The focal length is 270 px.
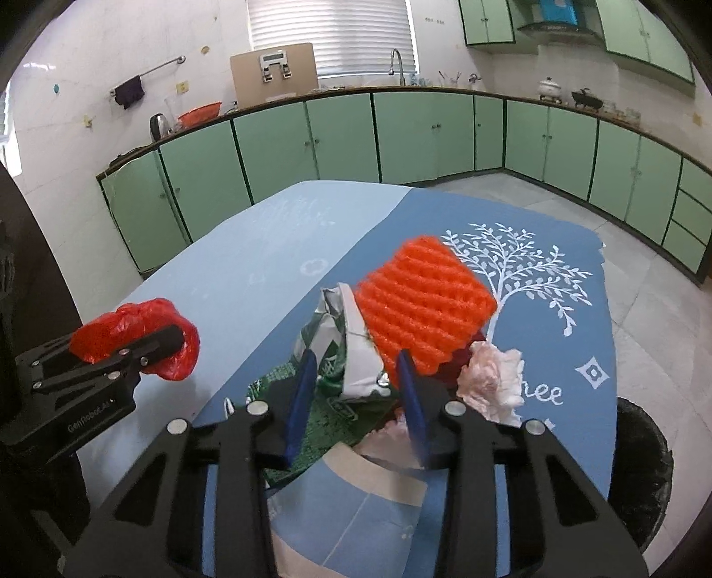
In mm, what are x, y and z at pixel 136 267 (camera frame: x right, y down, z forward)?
(-1427, -156, 1327)

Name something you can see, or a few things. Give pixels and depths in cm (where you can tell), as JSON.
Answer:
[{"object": "black bin", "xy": [641, 466]}, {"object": "crumpled pink-white tissue", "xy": [489, 382], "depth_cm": 12.3}, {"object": "orange foam net", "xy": [423, 306]}]

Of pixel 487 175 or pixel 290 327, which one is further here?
pixel 487 175

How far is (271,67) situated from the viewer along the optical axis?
1213mm

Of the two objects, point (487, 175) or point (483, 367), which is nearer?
point (483, 367)

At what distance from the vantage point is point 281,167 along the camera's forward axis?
1.455 meters

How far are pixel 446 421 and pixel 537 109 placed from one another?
8.211ft

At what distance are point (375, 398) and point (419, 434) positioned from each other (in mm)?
34

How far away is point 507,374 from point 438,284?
6.0 cm

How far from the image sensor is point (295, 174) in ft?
4.972

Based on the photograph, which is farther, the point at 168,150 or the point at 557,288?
the point at 168,150

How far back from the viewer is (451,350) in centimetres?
11.9

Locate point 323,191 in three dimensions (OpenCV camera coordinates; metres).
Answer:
(-0.065, -0.190, 0.492)

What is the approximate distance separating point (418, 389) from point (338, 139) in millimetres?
1709

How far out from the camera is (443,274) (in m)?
0.131

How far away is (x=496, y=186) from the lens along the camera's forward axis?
1.854 meters

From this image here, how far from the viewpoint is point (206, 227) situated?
1375 mm

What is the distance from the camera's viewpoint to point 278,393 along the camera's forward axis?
88 millimetres
